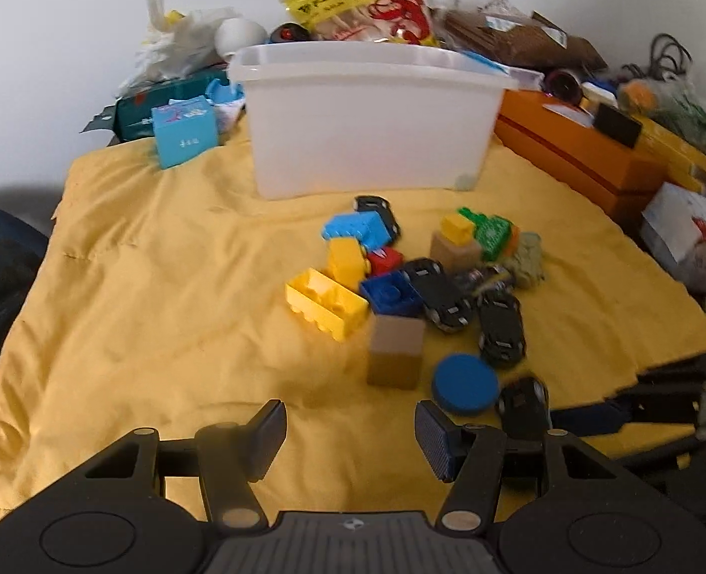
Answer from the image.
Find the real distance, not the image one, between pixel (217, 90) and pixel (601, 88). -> About 61.7 cm
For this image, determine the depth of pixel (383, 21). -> About 54.8 cm
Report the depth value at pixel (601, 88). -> About 44.6 cm
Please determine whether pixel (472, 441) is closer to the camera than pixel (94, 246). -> Yes
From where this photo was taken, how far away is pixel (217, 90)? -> About 50.7 cm
